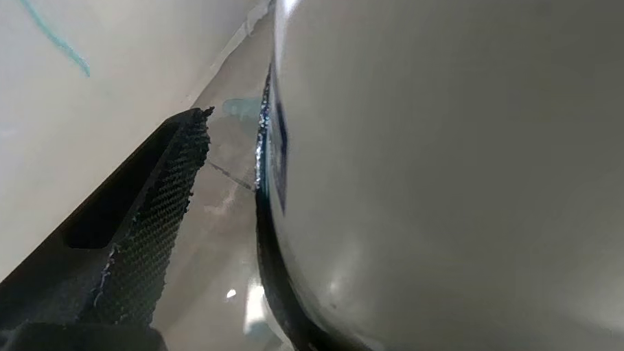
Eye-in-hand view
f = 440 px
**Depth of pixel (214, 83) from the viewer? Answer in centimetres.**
25.5 centimetres.

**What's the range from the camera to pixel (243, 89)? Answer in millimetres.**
255 millimetres.

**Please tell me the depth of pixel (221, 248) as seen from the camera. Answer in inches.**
8.8 inches.

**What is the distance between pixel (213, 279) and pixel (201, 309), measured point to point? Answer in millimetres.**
14 millimetres.

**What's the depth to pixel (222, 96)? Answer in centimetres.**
25.4 centimetres.

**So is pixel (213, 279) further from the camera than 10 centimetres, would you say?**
Yes.

